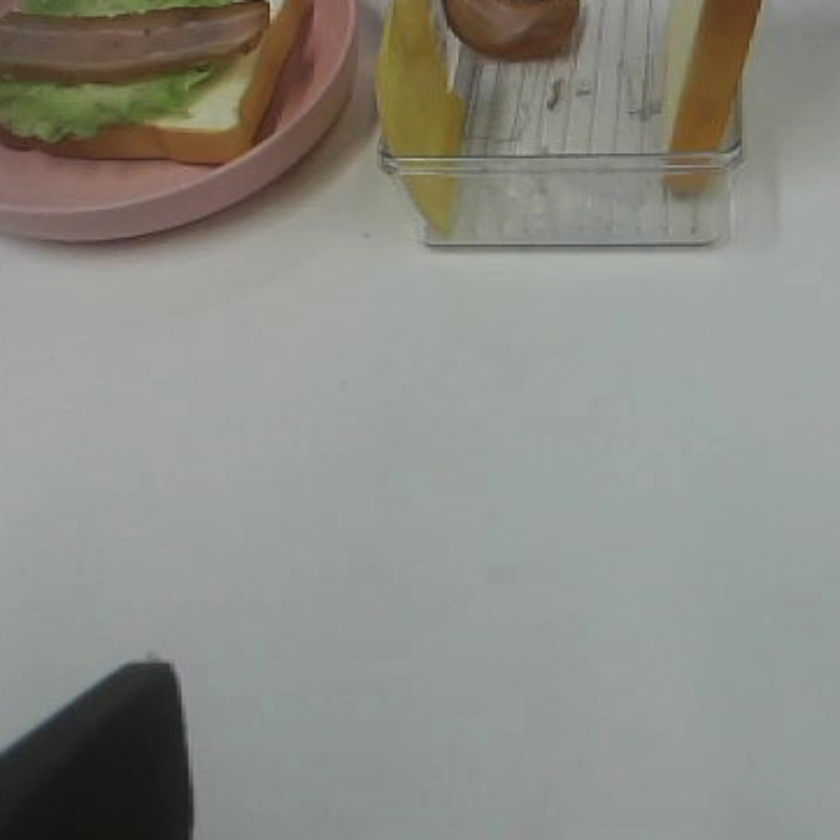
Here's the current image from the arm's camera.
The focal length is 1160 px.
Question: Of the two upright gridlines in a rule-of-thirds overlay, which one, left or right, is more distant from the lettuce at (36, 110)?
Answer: right

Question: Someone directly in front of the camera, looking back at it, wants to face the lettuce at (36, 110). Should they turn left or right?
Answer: right

